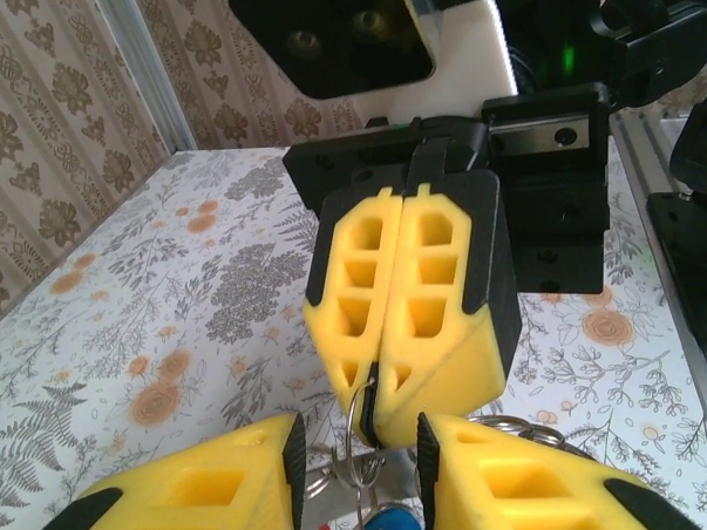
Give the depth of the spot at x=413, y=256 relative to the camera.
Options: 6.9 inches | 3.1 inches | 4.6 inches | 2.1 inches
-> 4.6 inches
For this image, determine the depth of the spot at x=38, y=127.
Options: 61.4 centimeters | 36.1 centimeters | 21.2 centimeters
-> 61.4 centimeters
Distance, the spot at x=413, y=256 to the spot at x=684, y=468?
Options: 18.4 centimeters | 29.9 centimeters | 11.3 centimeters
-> 29.9 centimeters
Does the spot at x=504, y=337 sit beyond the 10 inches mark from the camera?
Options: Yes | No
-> No
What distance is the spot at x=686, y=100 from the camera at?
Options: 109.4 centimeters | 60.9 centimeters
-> 60.9 centimeters
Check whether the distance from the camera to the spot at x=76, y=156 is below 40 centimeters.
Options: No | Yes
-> No
